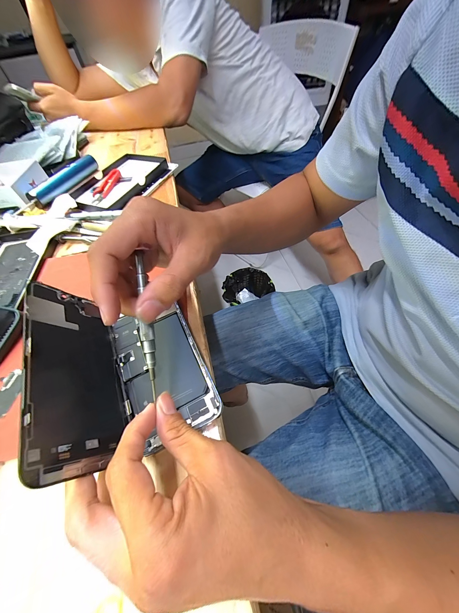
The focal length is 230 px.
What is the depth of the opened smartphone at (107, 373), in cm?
19.7
